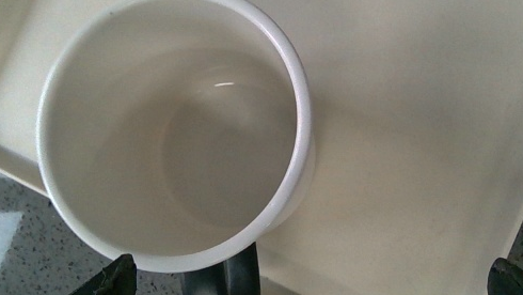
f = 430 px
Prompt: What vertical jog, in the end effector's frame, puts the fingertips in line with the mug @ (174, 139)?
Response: It's 2.7 centimetres down in the gripper's frame.

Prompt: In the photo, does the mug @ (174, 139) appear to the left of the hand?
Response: yes

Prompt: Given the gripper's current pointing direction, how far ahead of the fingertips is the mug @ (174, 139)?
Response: 12.8 centimetres more.

